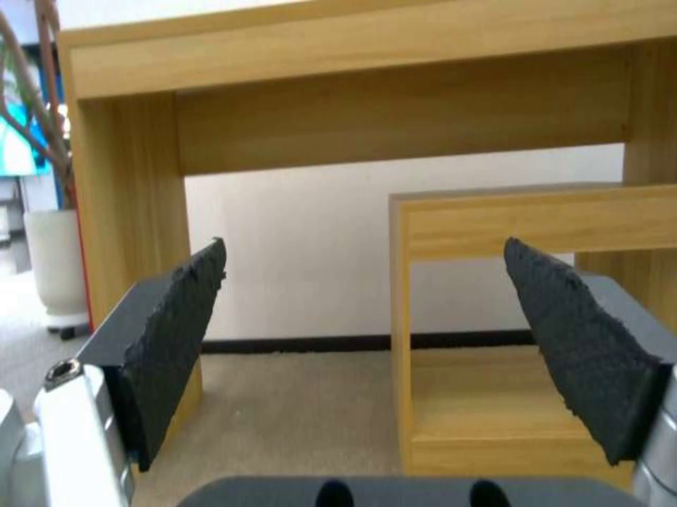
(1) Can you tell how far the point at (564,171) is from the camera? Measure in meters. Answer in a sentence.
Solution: In camera coordinates, the point at (564,171) has a depth of 1.206 m.
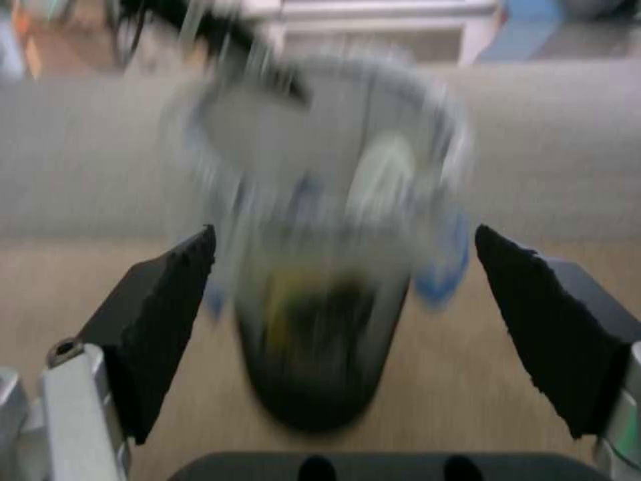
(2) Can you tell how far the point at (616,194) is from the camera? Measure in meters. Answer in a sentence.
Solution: In camera coordinates, the point at (616,194) has a depth of 0.888 m.
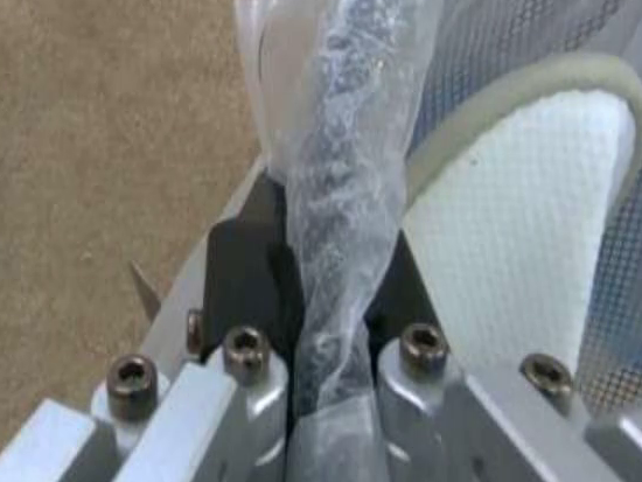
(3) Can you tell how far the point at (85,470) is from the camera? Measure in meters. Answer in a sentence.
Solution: In camera coordinates, the point at (85,470) has a depth of 0.075 m.
